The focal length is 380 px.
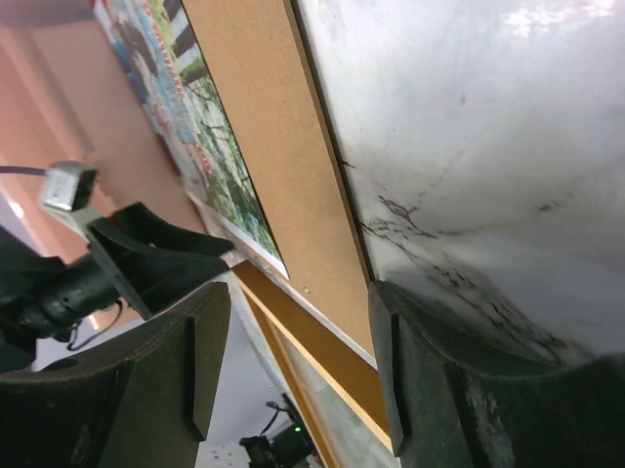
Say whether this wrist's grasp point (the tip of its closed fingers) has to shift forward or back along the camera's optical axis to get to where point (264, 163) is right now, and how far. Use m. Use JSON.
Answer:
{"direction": "forward", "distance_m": 0.050}

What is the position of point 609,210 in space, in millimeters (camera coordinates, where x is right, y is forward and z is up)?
(48, 62, 4)

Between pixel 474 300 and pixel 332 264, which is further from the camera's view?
pixel 332 264

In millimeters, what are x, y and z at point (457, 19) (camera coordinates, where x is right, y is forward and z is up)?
(26, 69, 40)

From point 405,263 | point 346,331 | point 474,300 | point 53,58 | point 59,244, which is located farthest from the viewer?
point 59,244

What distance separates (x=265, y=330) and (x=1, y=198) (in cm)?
57.2

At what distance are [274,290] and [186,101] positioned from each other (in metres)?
0.164

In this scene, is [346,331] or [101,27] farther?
[101,27]

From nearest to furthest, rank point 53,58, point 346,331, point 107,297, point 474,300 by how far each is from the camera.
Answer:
point 474,300, point 346,331, point 107,297, point 53,58

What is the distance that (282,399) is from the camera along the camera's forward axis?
84.4 cm

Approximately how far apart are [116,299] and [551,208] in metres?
0.401

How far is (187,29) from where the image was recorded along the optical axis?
8.16 inches

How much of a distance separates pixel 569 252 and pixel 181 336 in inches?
3.36

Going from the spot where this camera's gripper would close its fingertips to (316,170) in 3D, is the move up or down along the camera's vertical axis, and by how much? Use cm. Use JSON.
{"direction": "up", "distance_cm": 4.5}

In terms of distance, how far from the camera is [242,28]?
0.149m

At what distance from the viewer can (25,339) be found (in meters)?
0.365

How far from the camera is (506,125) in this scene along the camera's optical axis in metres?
0.071

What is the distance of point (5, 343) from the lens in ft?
1.134

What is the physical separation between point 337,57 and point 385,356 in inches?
3.44

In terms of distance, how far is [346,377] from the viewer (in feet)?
0.682

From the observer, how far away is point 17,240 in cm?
34.9

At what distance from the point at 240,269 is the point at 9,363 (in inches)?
9.04

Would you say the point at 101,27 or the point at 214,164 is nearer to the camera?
the point at 214,164

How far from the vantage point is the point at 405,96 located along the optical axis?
0.090 metres

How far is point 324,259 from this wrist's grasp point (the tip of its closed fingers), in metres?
0.041

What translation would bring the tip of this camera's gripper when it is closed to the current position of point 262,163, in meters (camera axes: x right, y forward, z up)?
(-0.022, 0.053, 0.058)

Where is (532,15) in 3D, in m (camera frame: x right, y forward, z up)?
(0.033, 0.058, 0.034)
